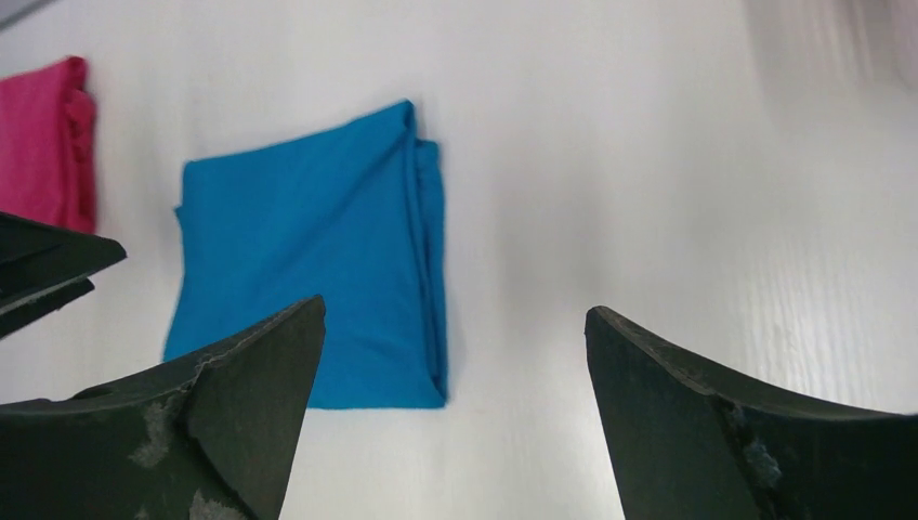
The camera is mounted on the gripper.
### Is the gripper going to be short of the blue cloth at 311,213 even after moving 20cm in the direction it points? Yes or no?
No

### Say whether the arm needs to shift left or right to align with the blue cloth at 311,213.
left

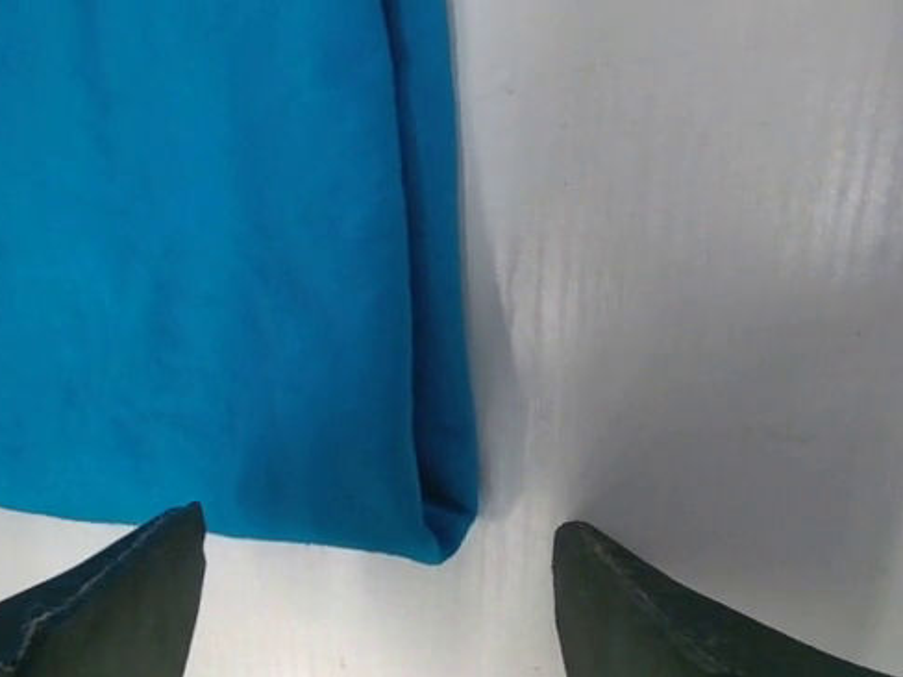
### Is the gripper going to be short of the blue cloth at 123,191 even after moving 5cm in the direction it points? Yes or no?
Yes

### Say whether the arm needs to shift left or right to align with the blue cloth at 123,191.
left

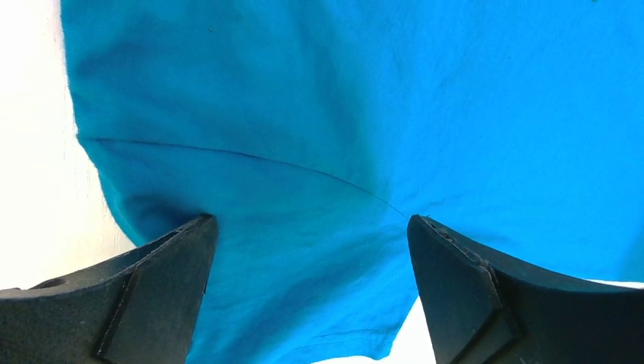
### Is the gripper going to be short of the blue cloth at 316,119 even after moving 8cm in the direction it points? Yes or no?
No

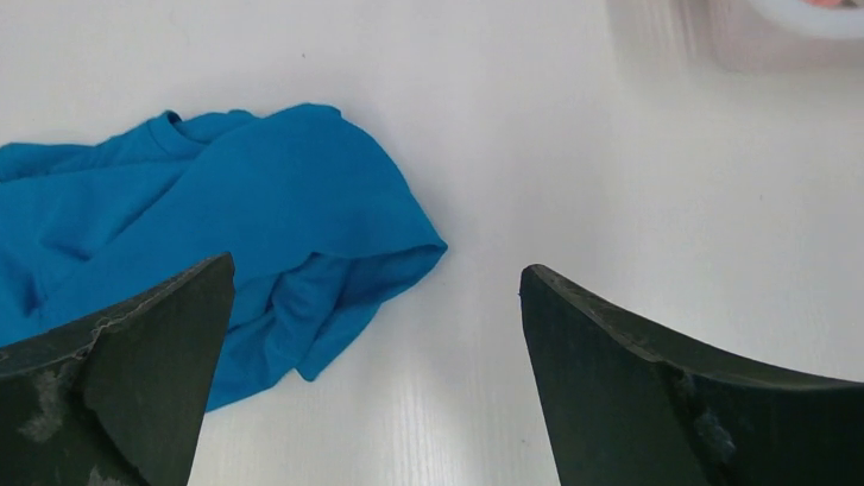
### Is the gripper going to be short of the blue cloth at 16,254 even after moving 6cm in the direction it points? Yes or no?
Yes

